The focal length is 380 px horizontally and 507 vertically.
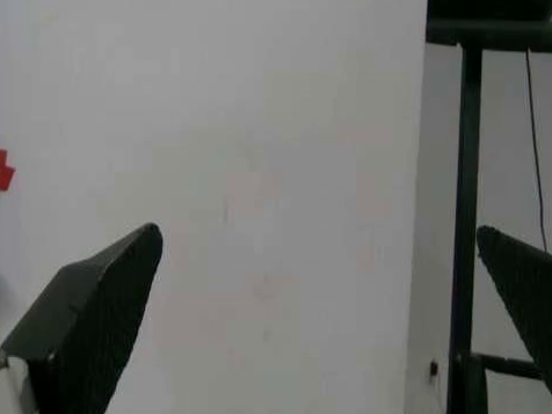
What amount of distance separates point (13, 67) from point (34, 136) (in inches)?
2.45

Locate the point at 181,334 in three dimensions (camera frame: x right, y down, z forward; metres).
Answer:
(-0.106, 0.107, 0.416)

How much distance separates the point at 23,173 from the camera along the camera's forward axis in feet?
1.330

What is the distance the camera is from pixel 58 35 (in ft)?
1.412

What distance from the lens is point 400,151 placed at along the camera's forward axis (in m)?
0.498

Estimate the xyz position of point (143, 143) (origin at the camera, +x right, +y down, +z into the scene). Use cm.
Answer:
(-15.3, -5.4, 43.4)

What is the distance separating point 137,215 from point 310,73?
0.248 metres

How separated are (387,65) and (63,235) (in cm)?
42.7

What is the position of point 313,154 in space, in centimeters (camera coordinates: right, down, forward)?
(4.7, -4.8, 47.3)

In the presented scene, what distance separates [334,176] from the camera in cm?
47.5

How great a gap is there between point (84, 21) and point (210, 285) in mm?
270

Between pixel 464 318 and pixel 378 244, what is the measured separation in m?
0.484

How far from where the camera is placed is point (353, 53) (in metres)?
0.500

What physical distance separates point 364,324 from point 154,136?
0.992 feet

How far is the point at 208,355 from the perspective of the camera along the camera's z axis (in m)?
0.418

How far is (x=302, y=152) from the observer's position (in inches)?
18.52

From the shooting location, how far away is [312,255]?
1.499ft

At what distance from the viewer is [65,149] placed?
0.417m
